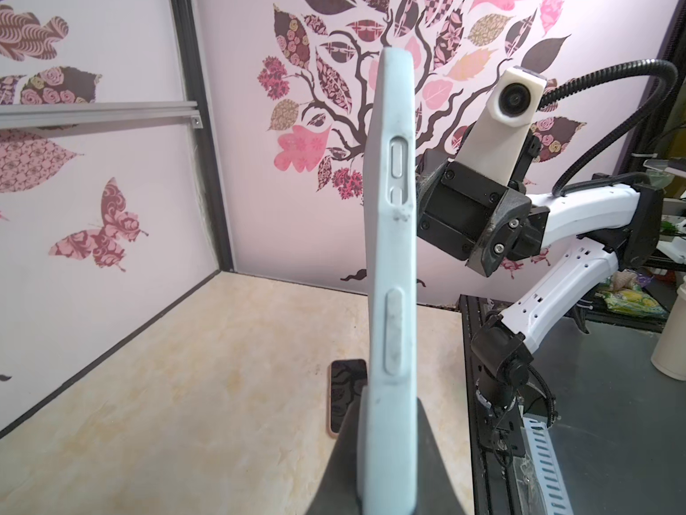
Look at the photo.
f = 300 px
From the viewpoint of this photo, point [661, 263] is 92.1cm away.
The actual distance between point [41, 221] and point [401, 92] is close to 74.3cm.
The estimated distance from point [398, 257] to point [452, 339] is 67.6cm.
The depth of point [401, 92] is 6.8cm.
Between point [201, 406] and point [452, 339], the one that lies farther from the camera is point [452, 339].
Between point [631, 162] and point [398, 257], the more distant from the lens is point [631, 162].
